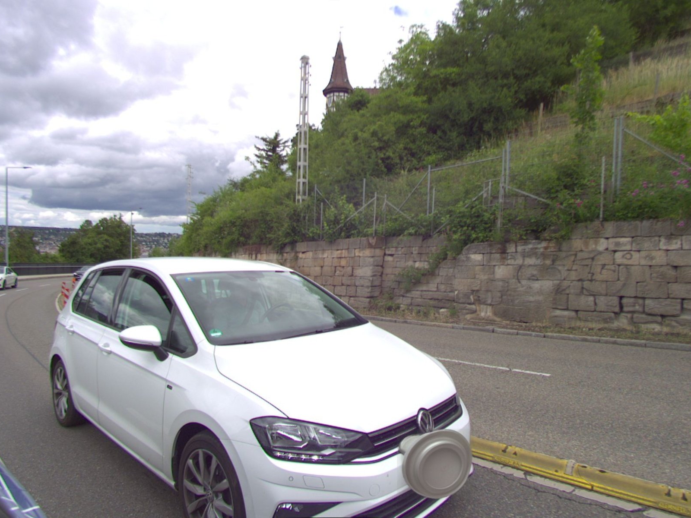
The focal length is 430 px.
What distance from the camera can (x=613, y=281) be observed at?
8.64m

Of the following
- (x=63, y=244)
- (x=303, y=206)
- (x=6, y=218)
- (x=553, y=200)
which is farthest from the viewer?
(x=63, y=244)

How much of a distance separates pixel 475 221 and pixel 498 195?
97 centimetres

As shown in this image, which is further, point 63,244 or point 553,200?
point 63,244

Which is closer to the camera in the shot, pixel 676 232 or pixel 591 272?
pixel 676 232

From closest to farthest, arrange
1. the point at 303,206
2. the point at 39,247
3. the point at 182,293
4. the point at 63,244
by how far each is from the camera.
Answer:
the point at 182,293
the point at 303,206
the point at 39,247
the point at 63,244

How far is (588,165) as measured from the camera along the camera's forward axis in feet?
32.4

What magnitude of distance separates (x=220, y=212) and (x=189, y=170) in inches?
517

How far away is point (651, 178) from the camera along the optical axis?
8.92 meters

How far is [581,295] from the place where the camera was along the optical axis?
906 centimetres

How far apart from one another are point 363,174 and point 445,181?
3801 mm

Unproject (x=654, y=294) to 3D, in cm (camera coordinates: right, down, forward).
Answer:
(581, 65, 824)

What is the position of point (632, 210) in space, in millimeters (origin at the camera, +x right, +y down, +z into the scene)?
(5691, -928, 8681)

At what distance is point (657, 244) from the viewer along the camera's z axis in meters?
8.22

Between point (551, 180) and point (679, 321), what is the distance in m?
3.91

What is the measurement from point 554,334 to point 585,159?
158 inches

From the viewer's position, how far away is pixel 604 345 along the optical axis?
814cm

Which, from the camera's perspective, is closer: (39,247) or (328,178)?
(328,178)

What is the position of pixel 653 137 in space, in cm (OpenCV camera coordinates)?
(639, -245, 907)

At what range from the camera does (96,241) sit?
2678 inches

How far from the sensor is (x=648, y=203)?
8.57 meters

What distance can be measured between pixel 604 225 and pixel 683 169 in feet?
5.14

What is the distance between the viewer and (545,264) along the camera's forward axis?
953 cm
